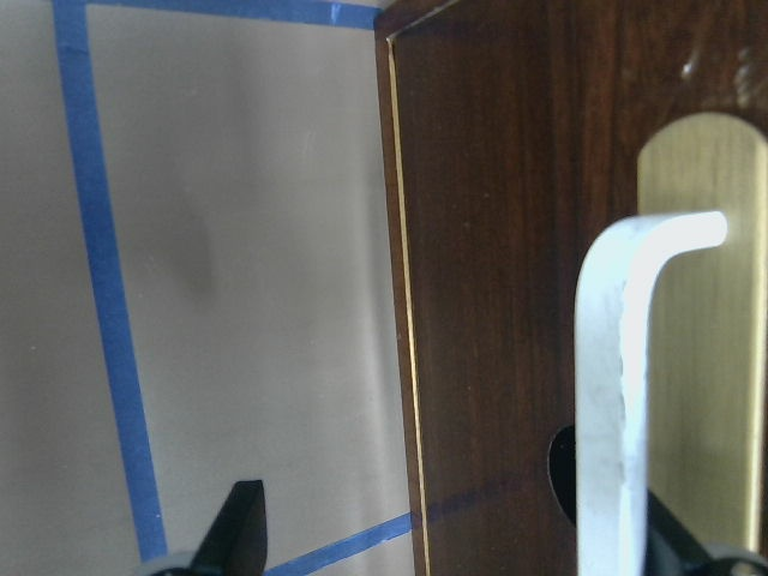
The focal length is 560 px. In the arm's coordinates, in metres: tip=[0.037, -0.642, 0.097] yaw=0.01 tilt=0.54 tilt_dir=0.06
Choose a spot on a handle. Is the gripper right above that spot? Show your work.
Handle: at (618, 397)
Where the gripper would land: (301, 405)
Gap right in the picture ≈ 0.012 m
Gap up in the picture ≈ 0.038 m
Picture right, in the arm's axes = (cos(yaw), sin(yaw)) = (cos(0.01), sin(0.01)) = (1.000, 0.010)
Picture up, in the arm's axes = (-sin(yaw), cos(yaw)) = (-0.010, 1.000)
Move = gap right × picture right + gap up × picture up = 0.012 × (1.000, 0.010) + 0.038 × (-0.010, 1.000) = (0.012, 0.038) m
Goal = tip + move = (0.037, -0.642) + (0.012, 0.038) = (0.049, -0.604) m
Distance to move = √(0.012² + 0.038²) = 0.040 m
Lined up (within 0.02 m)? 0.040 ≥ 0.02, so no
